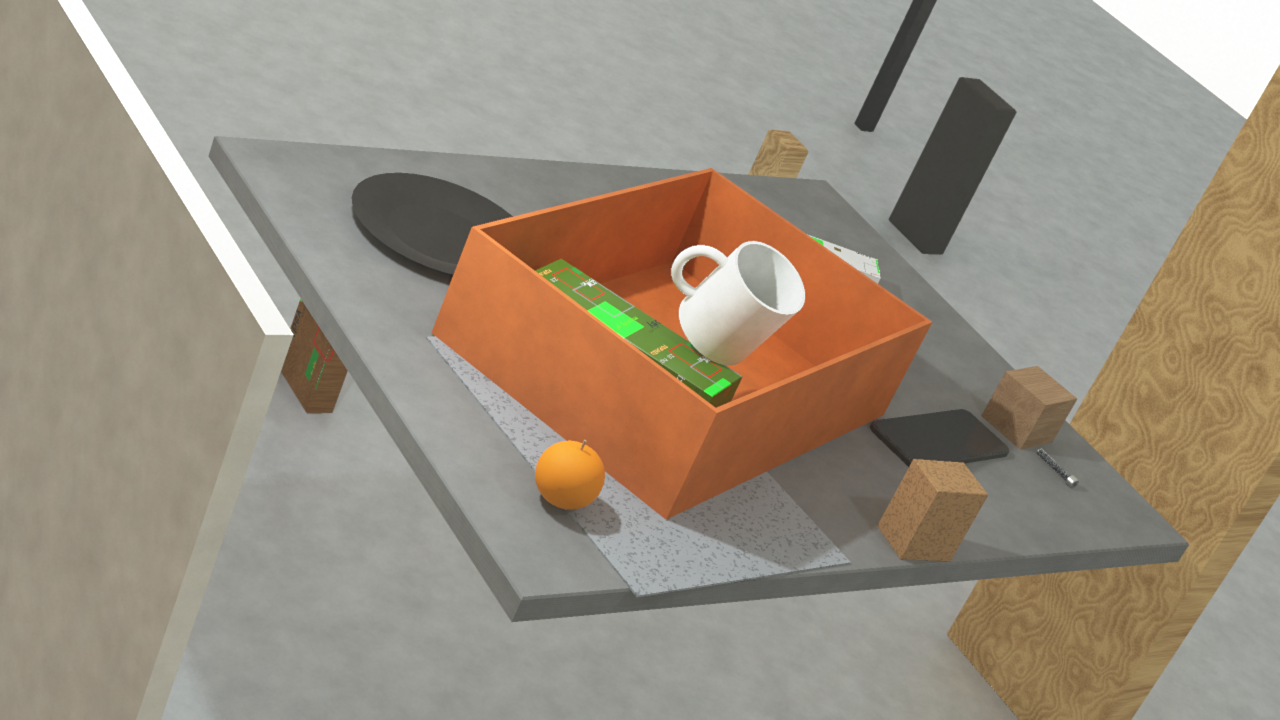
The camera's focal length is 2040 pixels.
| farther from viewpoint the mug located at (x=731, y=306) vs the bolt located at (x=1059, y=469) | The bolt. |
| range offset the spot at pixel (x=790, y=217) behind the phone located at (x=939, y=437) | 0.35 meters. |
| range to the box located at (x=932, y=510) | 1.88 meters. |
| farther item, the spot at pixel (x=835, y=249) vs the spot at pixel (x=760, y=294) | The spot at pixel (x=835, y=249). |
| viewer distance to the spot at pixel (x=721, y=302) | 1.88 meters. |
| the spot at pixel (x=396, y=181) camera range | 2.13 meters. |
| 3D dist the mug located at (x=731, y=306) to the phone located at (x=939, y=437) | 0.36 meters. |
